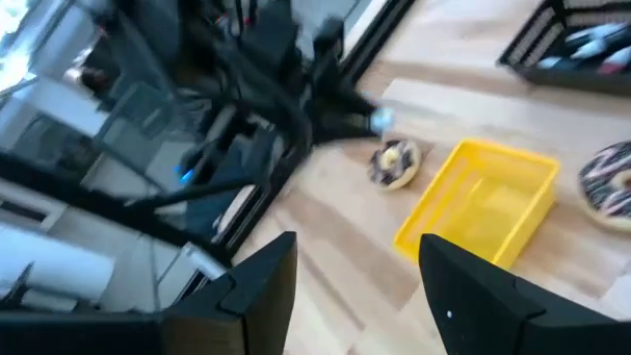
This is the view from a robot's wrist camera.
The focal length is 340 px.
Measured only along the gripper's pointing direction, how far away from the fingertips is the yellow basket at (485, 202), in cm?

That'd be 27.1 cm.

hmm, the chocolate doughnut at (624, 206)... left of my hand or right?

Right, I think.

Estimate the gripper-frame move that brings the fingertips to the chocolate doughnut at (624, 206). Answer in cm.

The TCP reaches the chocolate doughnut at (624, 206) after a tool-frame translation of 23.9 cm right, 5.7 cm down and 16.3 cm forward.

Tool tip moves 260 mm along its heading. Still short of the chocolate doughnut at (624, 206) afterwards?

no

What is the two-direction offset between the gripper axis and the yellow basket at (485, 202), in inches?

Aligning the claw with the yellow basket at (485, 202) in the gripper frame takes 6.9 in right and 3.9 in down.

